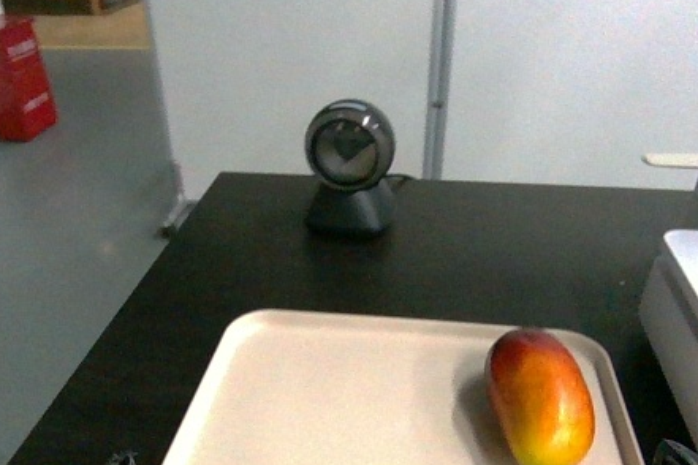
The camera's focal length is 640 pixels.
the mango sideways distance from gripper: right by 5 inches
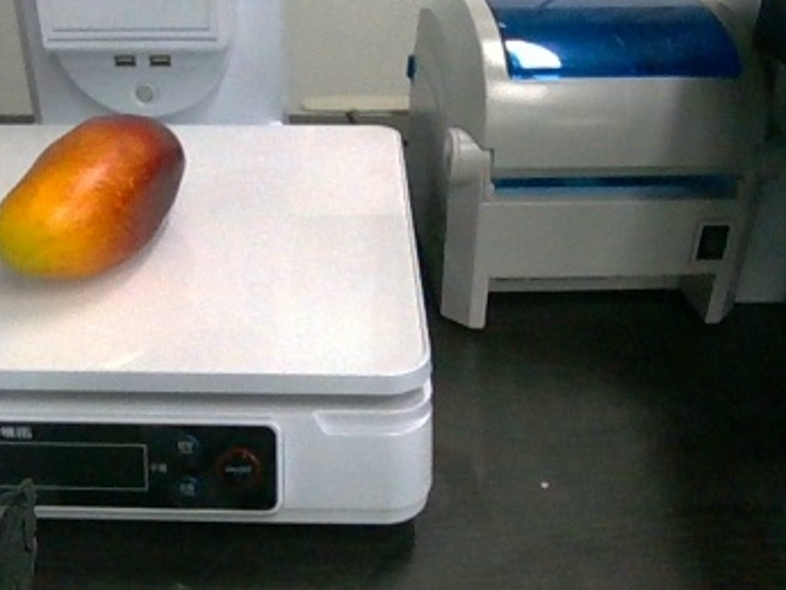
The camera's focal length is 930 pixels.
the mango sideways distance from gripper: left by 4 inches
